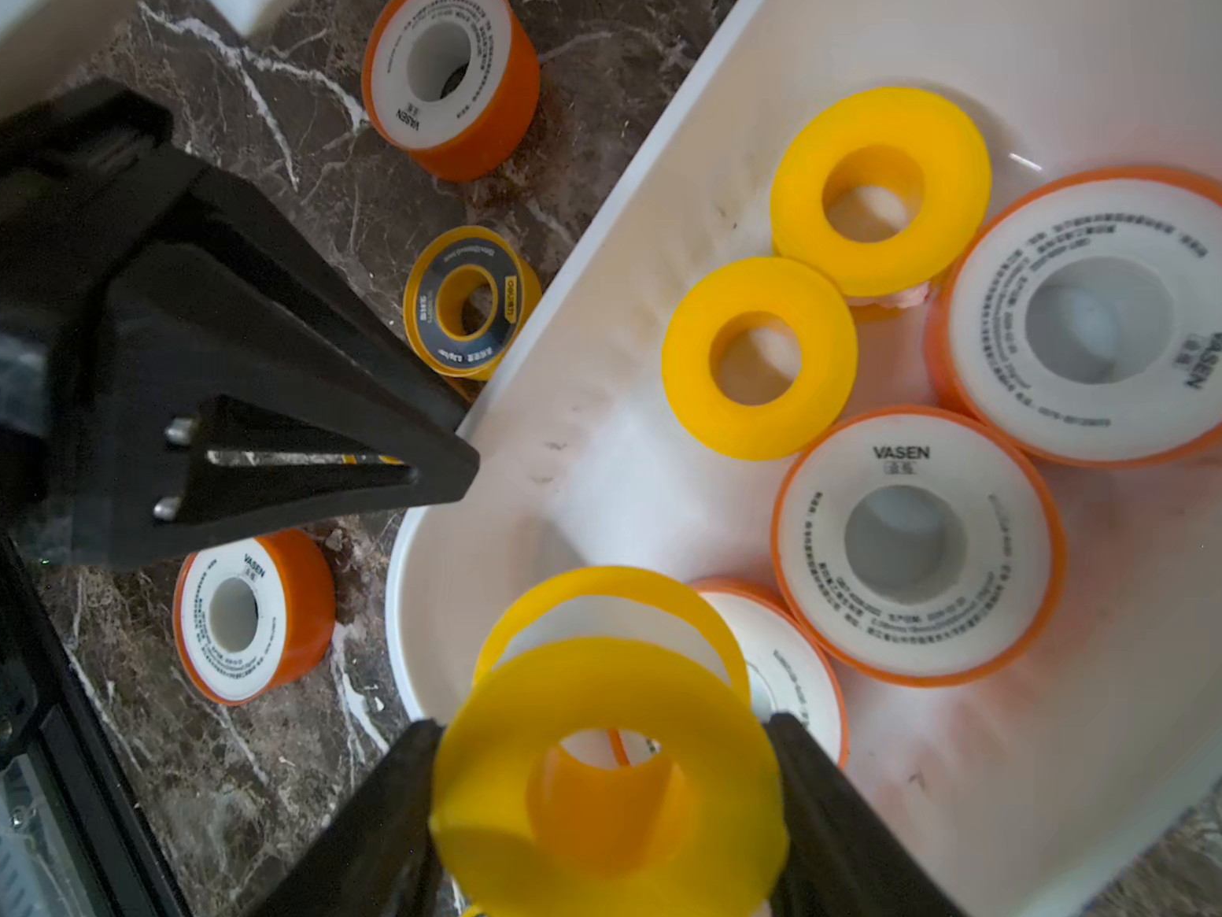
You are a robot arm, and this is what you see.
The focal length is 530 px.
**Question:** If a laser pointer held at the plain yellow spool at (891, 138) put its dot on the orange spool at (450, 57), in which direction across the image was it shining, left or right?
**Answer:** Left

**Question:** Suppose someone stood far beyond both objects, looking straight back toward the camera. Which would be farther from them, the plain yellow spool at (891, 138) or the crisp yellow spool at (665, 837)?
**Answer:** The crisp yellow spool

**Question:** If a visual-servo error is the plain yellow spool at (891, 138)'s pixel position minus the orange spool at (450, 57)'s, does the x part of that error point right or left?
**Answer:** Right

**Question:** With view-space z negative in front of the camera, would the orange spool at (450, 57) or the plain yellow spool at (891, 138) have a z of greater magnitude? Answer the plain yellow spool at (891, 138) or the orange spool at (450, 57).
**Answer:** The orange spool

